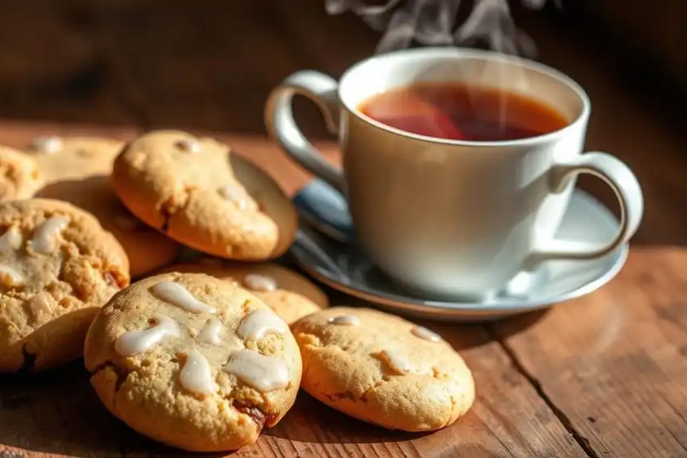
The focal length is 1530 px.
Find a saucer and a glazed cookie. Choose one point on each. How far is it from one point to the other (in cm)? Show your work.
Saucer: pixel (375, 287), depth ≈ 58.5 cm
Glazed cookie: pixel (194, 361), depth ≈ 48.6 cm
Difference in the image plane ≈ 6.7 cm
Depth difference = 58.5 - 48.6 = 9.9 cm
Total distance = sqrt(difference in the image plane^2 + depth difference^2) = sqrt(6.7^2 + 9.9^2) = 12.0 cm
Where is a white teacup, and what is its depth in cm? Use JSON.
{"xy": [455, 181], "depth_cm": 54.9}
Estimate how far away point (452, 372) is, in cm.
51.5
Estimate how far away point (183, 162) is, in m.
0.56
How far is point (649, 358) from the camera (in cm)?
55.9
